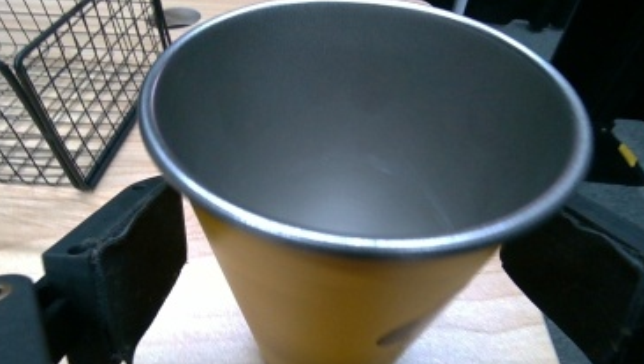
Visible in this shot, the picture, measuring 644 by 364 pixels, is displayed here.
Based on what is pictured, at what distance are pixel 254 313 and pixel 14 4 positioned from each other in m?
0.44

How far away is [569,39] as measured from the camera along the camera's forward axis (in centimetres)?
102.9

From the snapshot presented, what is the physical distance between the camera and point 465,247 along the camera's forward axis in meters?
0.05

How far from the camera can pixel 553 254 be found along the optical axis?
76mm

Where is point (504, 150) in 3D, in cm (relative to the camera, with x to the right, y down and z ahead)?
(4.5, -0.8, 9.5)

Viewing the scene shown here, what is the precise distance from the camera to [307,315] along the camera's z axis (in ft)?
0.24

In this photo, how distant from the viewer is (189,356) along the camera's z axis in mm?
145

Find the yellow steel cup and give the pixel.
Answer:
(352, 234)

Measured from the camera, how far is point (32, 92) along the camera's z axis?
0.15 meters

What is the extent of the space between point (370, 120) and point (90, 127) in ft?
0.64

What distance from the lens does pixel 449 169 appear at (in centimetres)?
11.6

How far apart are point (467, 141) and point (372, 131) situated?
3.2 centimetres

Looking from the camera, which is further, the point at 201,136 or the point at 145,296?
the point at 201,136

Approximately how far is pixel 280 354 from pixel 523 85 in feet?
0.31

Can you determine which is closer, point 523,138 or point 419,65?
point 523,138

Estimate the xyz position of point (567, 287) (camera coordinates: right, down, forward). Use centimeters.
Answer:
(4.6, 2.0, 7.3)

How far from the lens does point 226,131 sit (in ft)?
0.34

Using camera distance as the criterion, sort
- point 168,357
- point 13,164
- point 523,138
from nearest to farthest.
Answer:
point 523,138, point 168,357, point 13,164
